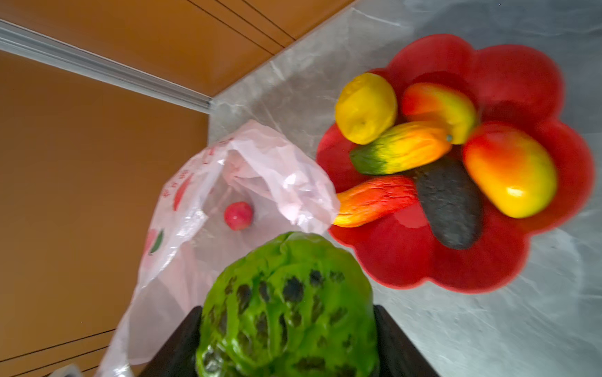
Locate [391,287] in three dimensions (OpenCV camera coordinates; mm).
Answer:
(98, 101, 259)

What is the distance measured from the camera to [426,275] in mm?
242

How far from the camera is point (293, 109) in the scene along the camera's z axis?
46.4cm

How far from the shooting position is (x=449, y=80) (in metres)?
0.259

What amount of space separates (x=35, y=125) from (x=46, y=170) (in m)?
0.095

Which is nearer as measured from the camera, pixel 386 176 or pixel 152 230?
pixel 386 176

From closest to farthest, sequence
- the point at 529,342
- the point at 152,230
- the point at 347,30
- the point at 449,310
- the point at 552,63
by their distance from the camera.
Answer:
the point at 552,63 → the point at 529,342 → the point at 449,310 → the point at 152,230 → the point at 347,30

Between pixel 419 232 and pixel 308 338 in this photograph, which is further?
pixel 419 232

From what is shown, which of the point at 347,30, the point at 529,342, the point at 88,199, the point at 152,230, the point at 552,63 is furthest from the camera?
the point at 88,199

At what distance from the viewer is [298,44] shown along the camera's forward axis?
0.468m

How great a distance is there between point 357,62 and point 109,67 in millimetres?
629

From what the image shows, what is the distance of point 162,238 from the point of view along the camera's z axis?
30.1 centimetres

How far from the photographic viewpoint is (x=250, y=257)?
0.085m

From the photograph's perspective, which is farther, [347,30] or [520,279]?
[347,30]

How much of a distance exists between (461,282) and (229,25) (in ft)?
1.795

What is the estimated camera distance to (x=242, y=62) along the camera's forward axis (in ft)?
1.913

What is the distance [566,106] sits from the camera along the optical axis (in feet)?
0.712

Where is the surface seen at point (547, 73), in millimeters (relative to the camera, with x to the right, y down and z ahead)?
(197, -86, 191)

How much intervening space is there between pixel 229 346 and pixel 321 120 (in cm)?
38.3

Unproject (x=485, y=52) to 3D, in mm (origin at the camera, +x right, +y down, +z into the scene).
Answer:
(170, -118, 219)

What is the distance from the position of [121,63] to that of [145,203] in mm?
350

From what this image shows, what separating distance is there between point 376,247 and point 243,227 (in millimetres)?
314

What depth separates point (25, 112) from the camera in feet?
1.596
